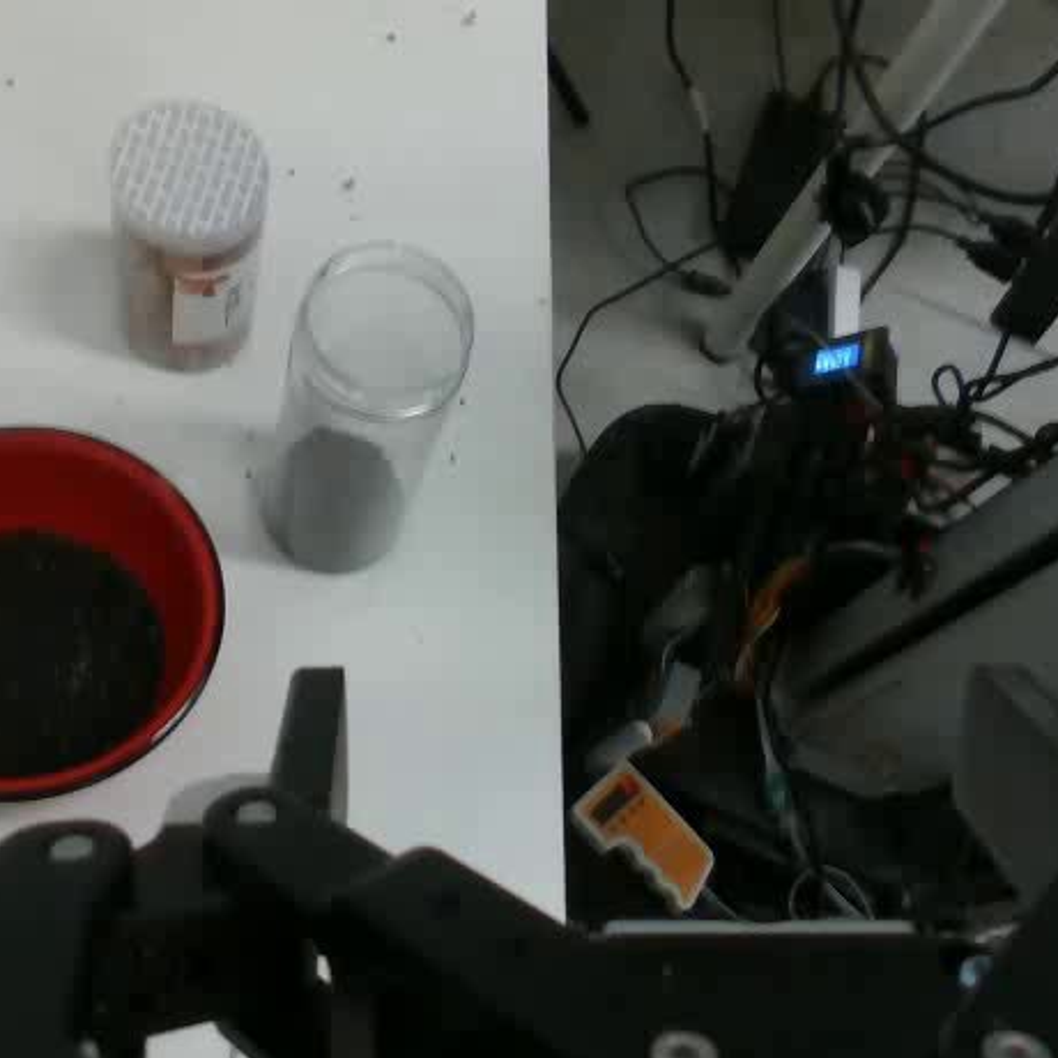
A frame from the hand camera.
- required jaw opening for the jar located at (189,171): 2.3 inches
